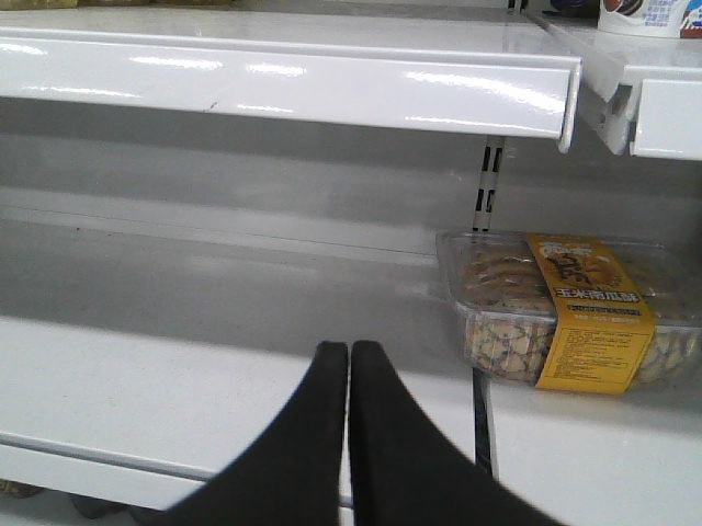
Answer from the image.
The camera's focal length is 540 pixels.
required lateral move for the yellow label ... Right
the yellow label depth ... 16.5 inches
